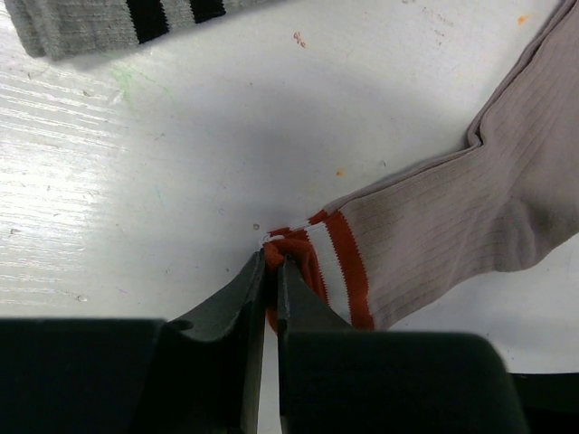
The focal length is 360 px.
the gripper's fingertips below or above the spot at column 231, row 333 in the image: above
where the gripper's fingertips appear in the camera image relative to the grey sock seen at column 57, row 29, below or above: below
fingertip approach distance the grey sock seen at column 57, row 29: 0.017 m
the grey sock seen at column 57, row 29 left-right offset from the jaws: left 0.056 m
